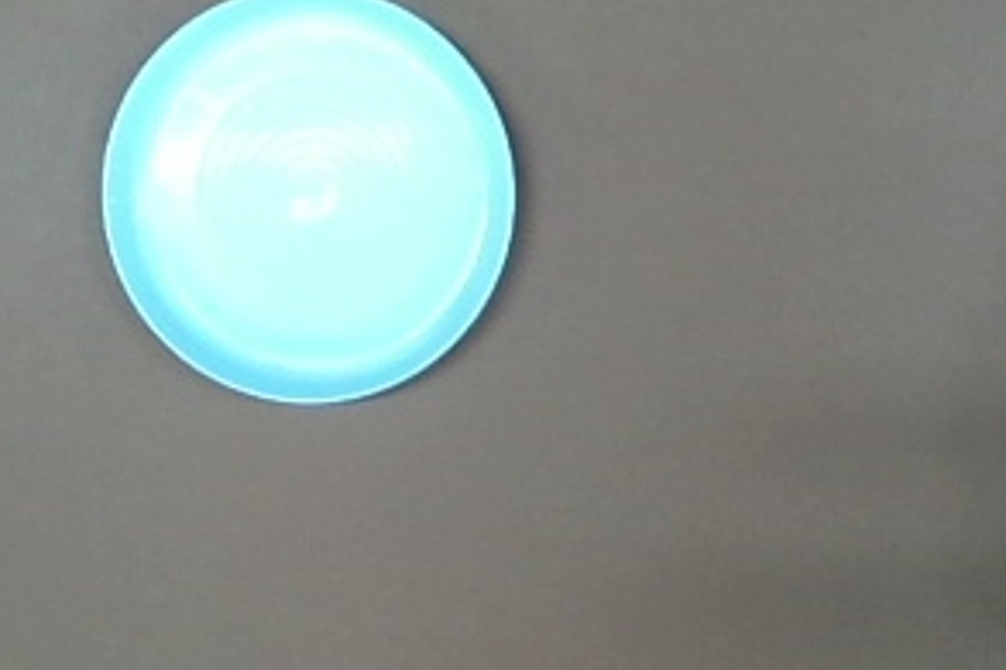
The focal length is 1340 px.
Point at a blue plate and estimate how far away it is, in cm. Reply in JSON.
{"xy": [310, 194], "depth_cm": 60.7}
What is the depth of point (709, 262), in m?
0.610
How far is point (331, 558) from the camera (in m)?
0.629
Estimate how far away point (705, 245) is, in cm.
61.0
